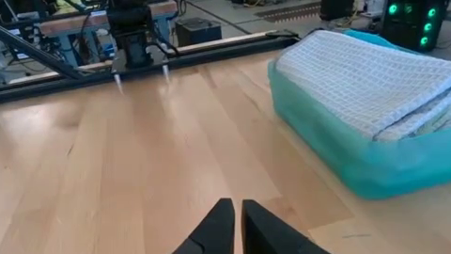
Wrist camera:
Along the approach direction, how far must the gripper still advance to reach the towel located at x=389, y=88?
A. 61 cm
B. 35 cm
C. 21 cm
D. 12 cm
-> C
Which way should you move, and how far in each direction, so you point directly at the towel located at x=389, y=88?
A. 17 cm to the left; 2 cm up
B. 17 cm to the right; 2 cm up
C. 17 cm to the left; 2 cm down
D. 17 cm to the right; 2 cm down
-> B
